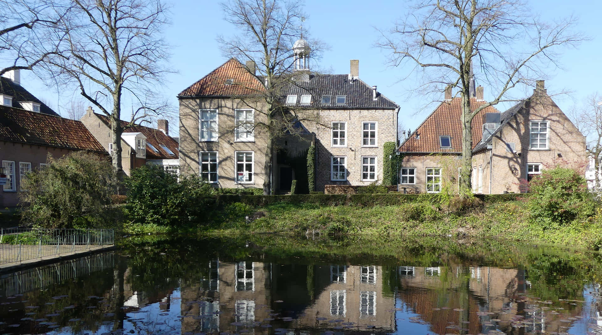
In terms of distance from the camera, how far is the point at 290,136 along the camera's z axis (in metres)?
32.3

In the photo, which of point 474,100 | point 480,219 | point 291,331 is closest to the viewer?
point 291,331

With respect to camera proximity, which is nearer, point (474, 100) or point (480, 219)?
point (480, 219)

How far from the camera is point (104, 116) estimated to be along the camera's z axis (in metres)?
38.2

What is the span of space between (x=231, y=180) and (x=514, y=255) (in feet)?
60.2

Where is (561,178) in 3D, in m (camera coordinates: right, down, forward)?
(10.64, 0.45, 18.81)

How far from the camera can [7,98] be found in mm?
33375

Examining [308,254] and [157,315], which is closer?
[157,315]

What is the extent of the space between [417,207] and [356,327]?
1606cm

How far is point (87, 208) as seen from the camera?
16094 millimetres

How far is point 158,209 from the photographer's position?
71.9 feet

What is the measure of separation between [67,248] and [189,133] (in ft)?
51.2

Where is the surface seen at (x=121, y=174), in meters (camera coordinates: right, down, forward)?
(-9.78, 0.37, 25.12)

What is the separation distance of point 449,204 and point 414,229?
7.89ft

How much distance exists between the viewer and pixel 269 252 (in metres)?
15.2

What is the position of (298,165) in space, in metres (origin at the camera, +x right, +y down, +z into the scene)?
(-0.16, -0.16, 32.09)

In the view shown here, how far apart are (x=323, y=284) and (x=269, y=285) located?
1.16 m

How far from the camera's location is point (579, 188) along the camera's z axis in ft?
61.4

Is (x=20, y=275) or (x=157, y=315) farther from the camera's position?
(x=20, y=275)

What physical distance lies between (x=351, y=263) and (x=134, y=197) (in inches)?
517

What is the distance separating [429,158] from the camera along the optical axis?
3234 cm

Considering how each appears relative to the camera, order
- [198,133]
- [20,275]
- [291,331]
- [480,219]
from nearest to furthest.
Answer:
[291,331]
[20,275]
[480,219]
[198,133]

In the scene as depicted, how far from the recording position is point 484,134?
31.9 m
